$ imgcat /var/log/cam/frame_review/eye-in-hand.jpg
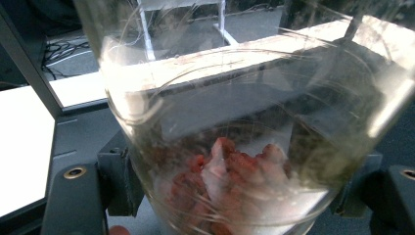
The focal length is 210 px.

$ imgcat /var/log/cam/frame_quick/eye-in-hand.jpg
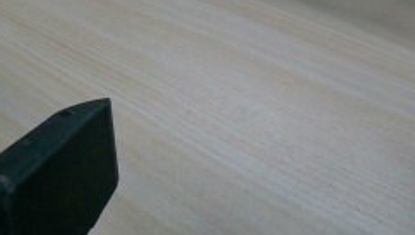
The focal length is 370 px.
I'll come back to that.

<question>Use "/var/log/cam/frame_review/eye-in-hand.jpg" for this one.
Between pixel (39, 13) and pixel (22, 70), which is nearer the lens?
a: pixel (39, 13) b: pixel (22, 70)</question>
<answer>b: pixel (22, 70)</answer>
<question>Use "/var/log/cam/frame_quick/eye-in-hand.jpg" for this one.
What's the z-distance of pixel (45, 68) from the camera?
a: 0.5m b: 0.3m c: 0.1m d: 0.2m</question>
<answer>d: 0.2m</answer>
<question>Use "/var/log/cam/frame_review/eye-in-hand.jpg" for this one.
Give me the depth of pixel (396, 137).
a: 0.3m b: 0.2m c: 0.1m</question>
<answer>b: 0.2m</answer>
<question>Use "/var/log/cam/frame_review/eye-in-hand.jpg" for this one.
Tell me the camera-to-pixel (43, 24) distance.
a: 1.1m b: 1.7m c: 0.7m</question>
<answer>b: 1.7m</answer>
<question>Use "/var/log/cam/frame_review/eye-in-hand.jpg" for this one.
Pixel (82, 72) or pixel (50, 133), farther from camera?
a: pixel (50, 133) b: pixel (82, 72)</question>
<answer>b: pixel (82, 72)</answer>
